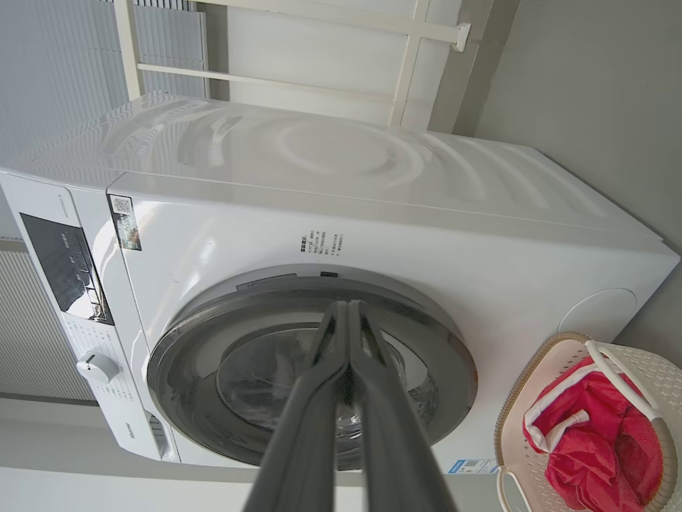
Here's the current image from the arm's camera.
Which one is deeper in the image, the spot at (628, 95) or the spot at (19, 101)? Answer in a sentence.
Between the spot at (19, 101) and the spot at (628, 95), the more distant from the lens is the spot at (19, 101).

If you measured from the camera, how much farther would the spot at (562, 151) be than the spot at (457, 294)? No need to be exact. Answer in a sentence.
From the viewpoint, the spot at (562, 151) is farther than the spot at (457, 294) by approximately 230 millimetres.

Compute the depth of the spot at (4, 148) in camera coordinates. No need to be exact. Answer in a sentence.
The distance between the lens and the spot at (4, 148) is 1164 millimetres.

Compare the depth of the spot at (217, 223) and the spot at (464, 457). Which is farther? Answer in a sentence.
From the camera's viewpoint, the farther of the spot at (217, 223) and the spot at (464, 457) is the spot at (464, 457).

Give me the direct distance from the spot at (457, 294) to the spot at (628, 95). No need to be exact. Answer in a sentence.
In the real scene, the spot at (457, 294) and the spot at (628, 95) are separated by 428 millimetres, point to point.

